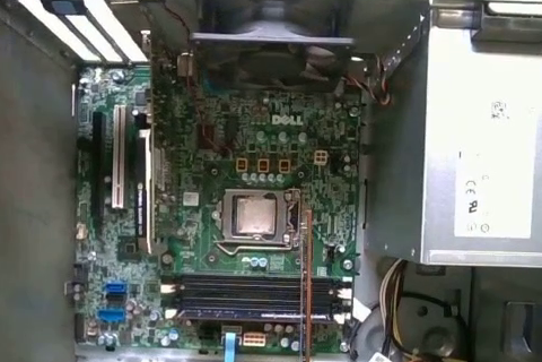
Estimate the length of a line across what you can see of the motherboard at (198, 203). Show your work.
Physical span ~ 24.3 cm
Endpoints: (77, 197), (355, 211)
Apparent span = sqrt((355 - 77)**2 + (211 - 197)**2) = 278 px
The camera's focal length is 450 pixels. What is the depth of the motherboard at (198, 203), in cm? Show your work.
Distance = focal length * physical span / apparent span = 450 * 24.3 / 278 = 39.3 cm
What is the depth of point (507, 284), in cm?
32.9
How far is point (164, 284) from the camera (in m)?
0.374
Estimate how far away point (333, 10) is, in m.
0.245
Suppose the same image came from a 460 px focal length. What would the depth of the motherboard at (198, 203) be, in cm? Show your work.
Distance = focal length * physical span / apparent span = 460 * 24.3 / 278 = 40.2 cm
